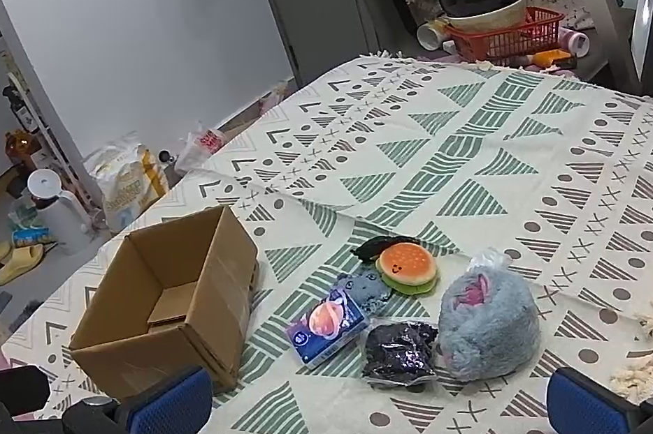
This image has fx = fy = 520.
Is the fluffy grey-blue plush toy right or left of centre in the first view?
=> right
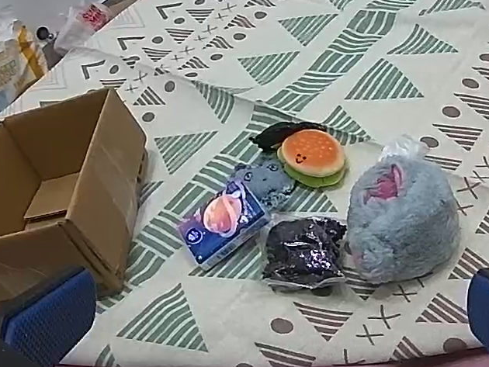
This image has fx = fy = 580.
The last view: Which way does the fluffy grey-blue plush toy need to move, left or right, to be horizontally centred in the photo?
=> left
